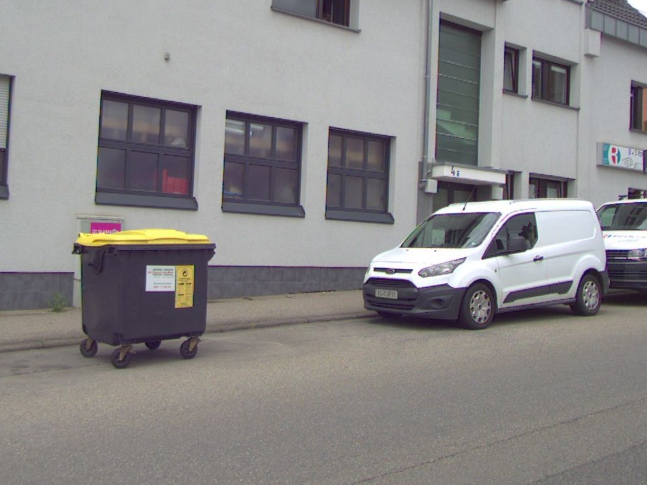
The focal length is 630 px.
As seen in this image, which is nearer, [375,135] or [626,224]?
[626,224]

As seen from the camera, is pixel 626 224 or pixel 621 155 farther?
pixel 621 155

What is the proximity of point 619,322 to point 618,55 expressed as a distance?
1264cm

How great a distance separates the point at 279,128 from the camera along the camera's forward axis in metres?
12.9

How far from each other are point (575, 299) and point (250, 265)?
5.35 metres

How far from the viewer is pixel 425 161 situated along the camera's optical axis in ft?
47.5

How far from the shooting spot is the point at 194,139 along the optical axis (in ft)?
35.8

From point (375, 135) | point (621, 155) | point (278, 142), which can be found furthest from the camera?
point (621, 155)

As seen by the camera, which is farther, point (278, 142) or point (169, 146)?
point (278, 142)

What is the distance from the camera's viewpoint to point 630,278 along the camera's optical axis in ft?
40.7

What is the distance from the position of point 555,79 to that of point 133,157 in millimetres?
12864

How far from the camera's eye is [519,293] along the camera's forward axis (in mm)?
9930

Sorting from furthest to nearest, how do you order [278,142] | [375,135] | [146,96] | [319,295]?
1. [375,135]
2. [278,142]
3. [319,295]
4. [146,96]

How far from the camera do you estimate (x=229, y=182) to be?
11.9 meters

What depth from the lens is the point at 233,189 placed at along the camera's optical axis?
11.8 metres

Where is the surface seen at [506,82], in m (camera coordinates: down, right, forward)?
(-3.94, 4.55, 16.87)

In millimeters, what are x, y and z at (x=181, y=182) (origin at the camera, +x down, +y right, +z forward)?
(-1033, -2553, 11058)

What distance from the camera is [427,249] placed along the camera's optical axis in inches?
368

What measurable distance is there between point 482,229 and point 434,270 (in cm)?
113

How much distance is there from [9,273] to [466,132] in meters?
11.4

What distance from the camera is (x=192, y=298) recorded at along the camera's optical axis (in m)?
6.53

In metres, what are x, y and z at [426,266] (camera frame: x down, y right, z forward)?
(0.31, 1.37, 9.06)

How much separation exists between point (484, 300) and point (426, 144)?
5.84m
